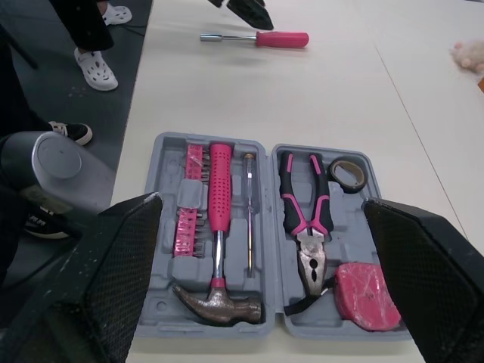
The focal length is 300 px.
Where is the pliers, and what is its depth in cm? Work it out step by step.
Pixel: (310, 234)
Edges: (284, 225), (332, 220)
Apparent size = sqrt((332 - 284)^2 + (225 - 220)^2) = 48 px
Actual size: about 4.8 cm
Distance = focal length * actual size / apparent size = 300 * 4.8 / 48 = 30.0 cm
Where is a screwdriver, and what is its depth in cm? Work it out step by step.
Pixel: (274, 39)
Edges: (200, 40), (308, 40)
Apparent size = 308 - 200 = 108 px
Actual size: about 17.2 cm
Distance = focal length * actual size / apparent size = 300 * 17.2 / 108 = 47.8 cm
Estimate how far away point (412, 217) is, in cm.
7.4
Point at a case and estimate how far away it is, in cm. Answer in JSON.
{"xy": [276, 283], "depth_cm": 25.4}
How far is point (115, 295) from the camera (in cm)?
6.5
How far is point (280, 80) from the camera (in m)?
0.430
